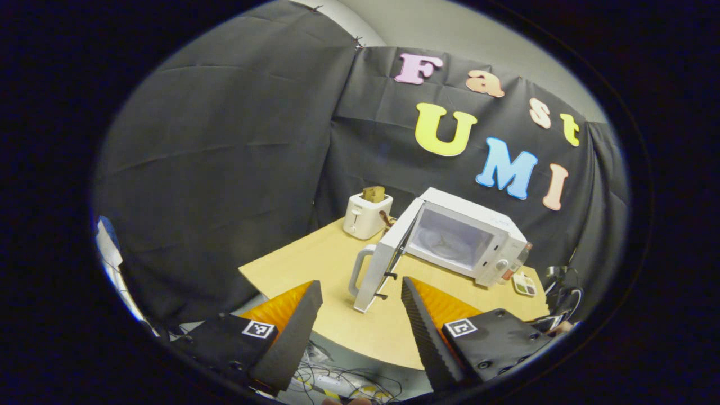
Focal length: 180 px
far object pixel (336, 151) vs pixel (448, 124)	pixel (336, 151)
far object pixel (295, 135) vs pixel (431, 328)	pixel (295, 135)
distance from camera to pixel (388, 289)	50.1 centimetres
estimated depth of pixel (310, 195)	108.6 centimetres
pixel (275, 314) range from camera	8.3 centimetres
